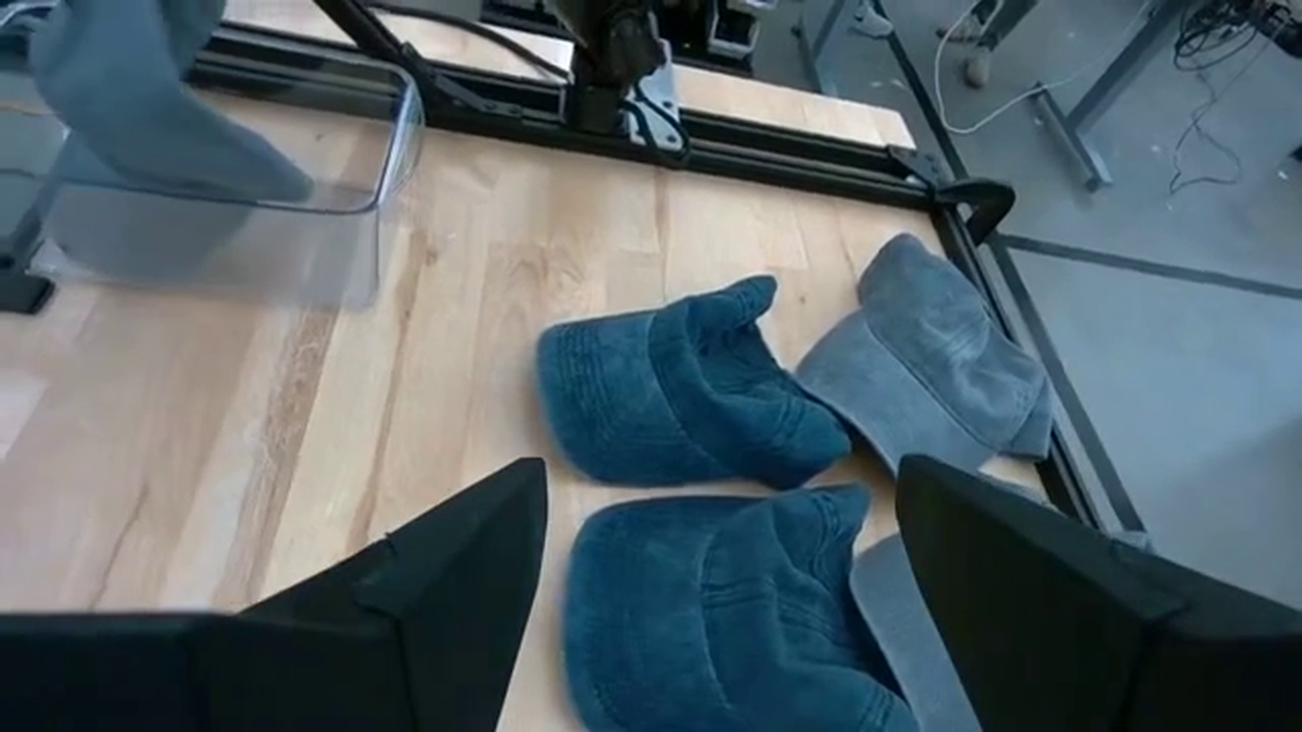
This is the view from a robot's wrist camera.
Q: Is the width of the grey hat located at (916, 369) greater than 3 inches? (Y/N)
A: Y
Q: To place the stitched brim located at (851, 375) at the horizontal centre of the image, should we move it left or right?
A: left
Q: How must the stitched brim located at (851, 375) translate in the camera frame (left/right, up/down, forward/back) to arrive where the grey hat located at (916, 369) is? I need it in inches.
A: right 2.0 inches / up 0.2 inches / forward 0.2 inches
